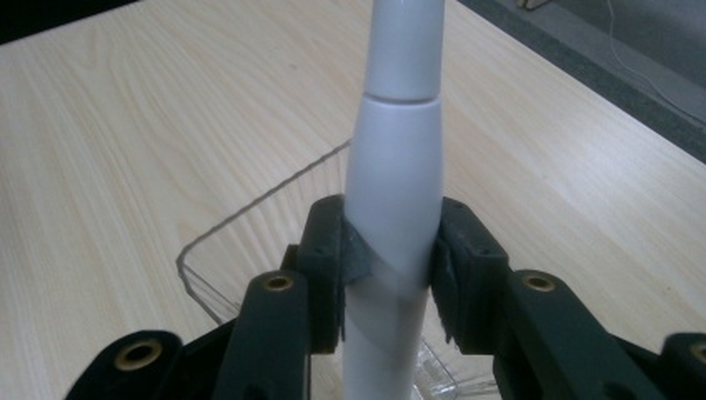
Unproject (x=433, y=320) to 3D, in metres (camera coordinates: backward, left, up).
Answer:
(-0.214, -0.048, -0.072)

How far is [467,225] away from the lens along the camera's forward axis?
8.5cm

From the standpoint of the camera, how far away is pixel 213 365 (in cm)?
6.5

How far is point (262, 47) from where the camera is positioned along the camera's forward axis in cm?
34.3

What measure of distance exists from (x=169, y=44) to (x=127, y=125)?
4.10 inches

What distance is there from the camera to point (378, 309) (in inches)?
3.73

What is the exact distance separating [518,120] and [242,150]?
0.22 metres

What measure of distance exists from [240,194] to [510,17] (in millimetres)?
1263

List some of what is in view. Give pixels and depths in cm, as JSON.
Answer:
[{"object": "white stick", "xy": [392, 182], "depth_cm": 8.1}]

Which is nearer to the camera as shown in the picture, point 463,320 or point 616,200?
point 463,320

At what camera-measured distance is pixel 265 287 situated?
6.7 centimetres

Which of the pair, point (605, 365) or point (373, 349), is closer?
point (605, 365)

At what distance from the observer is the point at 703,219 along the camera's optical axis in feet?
0.82

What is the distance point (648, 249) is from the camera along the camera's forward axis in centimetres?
24.0

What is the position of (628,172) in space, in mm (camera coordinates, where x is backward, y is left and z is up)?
(-271, -208, 21)

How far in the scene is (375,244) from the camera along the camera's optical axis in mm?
87

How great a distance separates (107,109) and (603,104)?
0.42m

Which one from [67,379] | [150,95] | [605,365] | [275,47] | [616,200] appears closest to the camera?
[605,365]
